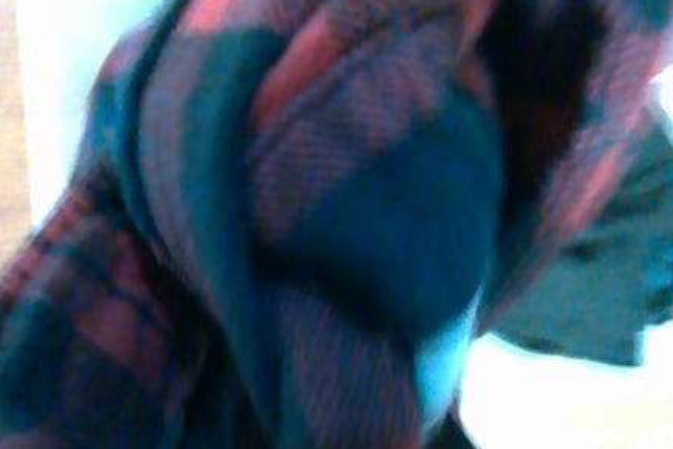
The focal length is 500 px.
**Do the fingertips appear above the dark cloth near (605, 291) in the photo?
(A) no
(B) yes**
A

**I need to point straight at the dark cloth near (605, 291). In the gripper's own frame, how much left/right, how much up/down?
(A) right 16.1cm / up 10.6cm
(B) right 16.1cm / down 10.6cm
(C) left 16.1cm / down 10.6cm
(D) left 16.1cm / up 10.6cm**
B

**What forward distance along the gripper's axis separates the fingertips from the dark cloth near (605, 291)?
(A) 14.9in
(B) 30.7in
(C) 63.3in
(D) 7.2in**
D

